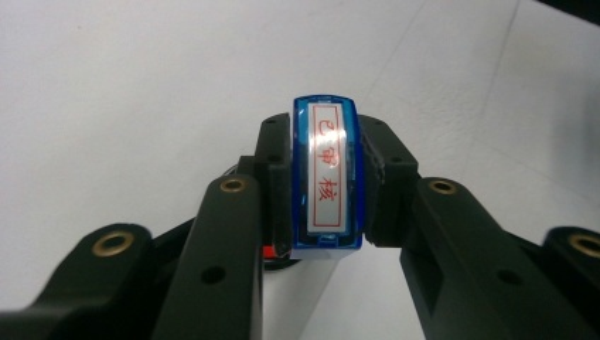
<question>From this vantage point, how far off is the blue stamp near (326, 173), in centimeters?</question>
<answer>8.3</answer>
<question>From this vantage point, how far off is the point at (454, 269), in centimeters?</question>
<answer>5.7</answer>
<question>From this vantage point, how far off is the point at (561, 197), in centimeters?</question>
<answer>23.0</answer>
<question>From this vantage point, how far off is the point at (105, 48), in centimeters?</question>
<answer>23.0</answer>
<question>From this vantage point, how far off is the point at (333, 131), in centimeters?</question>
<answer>8.4</answer>
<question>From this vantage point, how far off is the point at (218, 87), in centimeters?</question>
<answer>22.9</answer>
